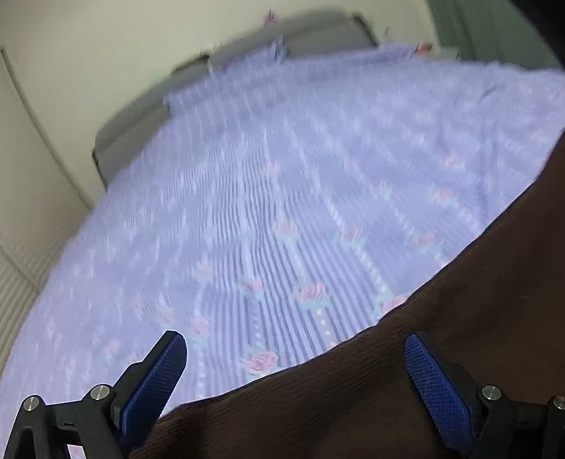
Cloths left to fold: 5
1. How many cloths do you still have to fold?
5 cloths
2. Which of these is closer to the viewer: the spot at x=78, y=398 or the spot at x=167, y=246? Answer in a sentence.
Of the spot at x=78, y=398 and the spot at x=167, y=246, the shallower in depth is the spot at x=78, y=398.
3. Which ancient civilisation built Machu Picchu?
Machu Picchu was built by the Inca, in the fifteenth century.
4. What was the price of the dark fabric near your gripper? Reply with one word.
Unknown
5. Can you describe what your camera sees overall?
A pale purple cover with a flower pattern is spread over what looks like a bed, with a grey padded back behind it. A dark brown cloth lies across the front, and your black gripper fingers reach in from the bottom of the view.
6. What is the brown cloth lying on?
The purple flowered cover
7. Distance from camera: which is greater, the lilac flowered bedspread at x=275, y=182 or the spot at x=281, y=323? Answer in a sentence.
Between the lilac flowered bedspread at x=275, y=182 and the spot at x=281, y=323, the greater distance from the camera belongs to the lilac flowered bedspread at x=275, y=182.
